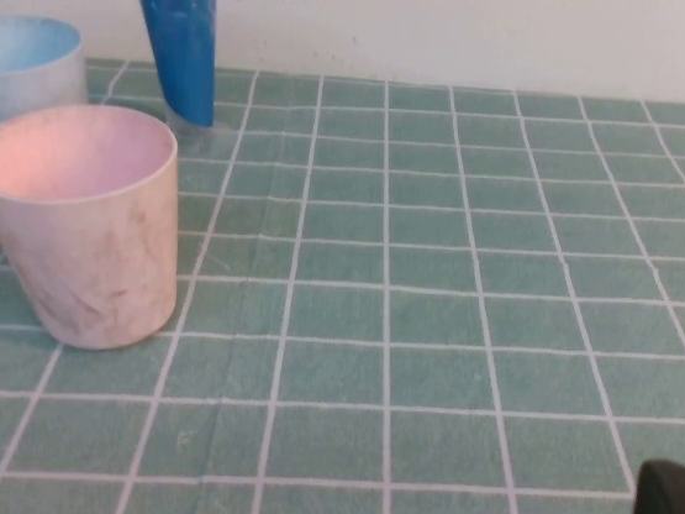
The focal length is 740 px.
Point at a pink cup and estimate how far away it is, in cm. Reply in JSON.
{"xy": [90, 223], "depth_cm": 25.9}
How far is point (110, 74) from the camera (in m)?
0.50
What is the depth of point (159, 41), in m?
0.40
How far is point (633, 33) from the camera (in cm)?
52.3
